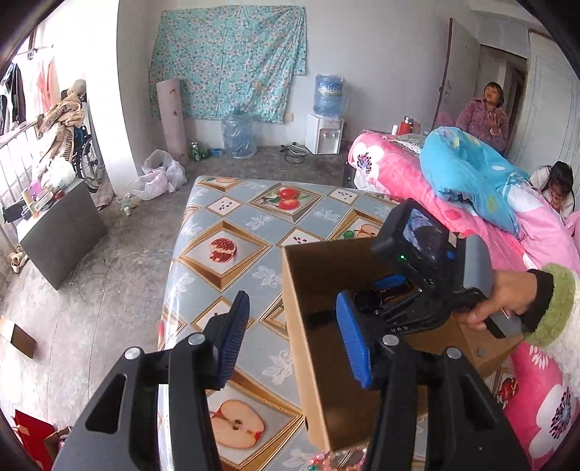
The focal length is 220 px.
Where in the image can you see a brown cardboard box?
(319, 366)

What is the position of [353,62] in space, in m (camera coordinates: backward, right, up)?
(-1.451, 0.572, 1.641)

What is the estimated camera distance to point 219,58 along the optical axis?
1.274 metres

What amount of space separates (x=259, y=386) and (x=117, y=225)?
1.411 metres

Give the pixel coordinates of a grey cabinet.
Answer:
(62, 231)

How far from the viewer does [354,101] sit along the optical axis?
5.698 ft

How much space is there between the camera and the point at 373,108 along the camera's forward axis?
179.7cm

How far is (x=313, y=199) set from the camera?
1.696 ft

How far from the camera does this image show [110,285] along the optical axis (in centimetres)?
81.0

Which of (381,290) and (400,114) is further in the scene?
(400,114)

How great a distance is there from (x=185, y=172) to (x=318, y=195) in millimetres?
1483

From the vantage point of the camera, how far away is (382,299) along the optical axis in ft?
1.017

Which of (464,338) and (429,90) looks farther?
(429,90)

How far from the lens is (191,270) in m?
0.353

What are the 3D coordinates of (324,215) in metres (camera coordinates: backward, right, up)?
(-0.477, 0.075, 0.062)

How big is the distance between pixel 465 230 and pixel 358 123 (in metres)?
1.905

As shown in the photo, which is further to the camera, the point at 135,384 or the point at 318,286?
the point at 318,286

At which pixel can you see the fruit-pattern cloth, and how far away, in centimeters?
[232, 231], 42.9 centimeters

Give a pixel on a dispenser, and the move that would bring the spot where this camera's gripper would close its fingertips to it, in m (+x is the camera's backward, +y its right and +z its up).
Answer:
(324,132), offset (-1.649, 0.305, 1.029)

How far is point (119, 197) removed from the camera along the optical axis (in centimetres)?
132.7

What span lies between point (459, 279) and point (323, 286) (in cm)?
20.0
